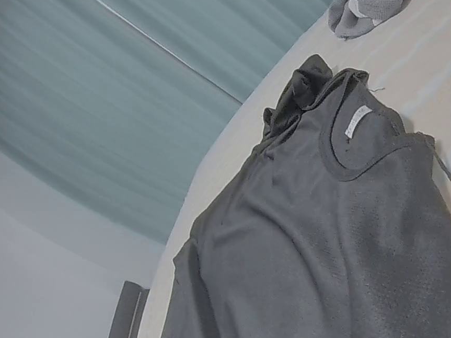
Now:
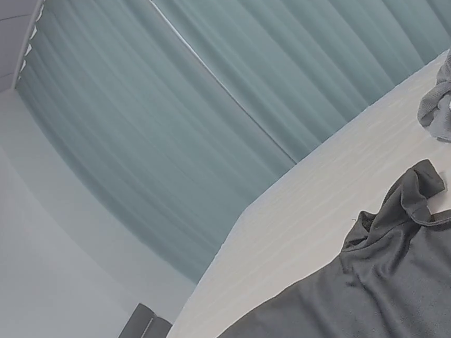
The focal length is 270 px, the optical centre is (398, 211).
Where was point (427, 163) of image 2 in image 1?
[316, 57]
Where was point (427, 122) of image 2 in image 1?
[335, 26]
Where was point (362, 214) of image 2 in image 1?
[269, 108]
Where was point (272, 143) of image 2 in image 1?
[216, 90]
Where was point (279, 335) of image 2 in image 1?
[218, 230]
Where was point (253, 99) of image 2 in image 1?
[190, 49]
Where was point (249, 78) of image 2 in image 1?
[181, 29]
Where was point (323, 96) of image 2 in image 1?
[259, 32]
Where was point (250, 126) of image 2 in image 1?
[191, 77]
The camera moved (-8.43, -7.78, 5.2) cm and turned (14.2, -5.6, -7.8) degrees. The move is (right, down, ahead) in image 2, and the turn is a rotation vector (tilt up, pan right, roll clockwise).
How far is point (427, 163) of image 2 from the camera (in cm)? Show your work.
Same point in image 1: (316, 57)
Lens distortion: too large to triangulate
Depth ≈ 33.3 cm
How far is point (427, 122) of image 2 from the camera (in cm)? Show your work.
Same point in image 1: (335, 26)
Lens distortion: too large to triangulate
Depth ≈ 50.6 cm
